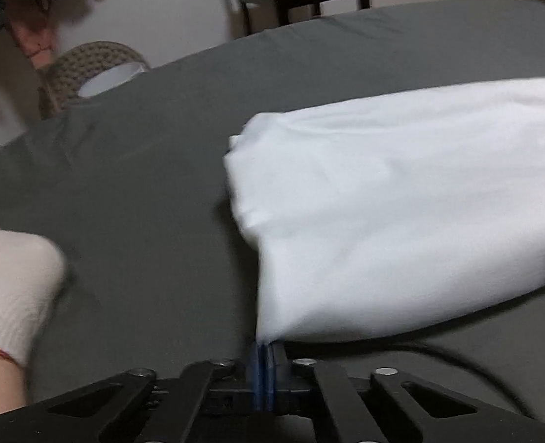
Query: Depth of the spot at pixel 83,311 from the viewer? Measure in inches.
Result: 8.2 inches.
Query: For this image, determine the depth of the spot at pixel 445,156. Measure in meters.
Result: 0.213 meters.
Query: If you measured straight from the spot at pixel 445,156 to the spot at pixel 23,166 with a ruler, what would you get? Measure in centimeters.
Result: 42.4 centimeters.
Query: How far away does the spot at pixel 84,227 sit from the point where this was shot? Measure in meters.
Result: 0.260 meters.
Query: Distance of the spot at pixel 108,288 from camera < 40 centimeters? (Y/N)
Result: Y.
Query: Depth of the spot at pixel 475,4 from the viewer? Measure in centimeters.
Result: 57.2 centimeters.
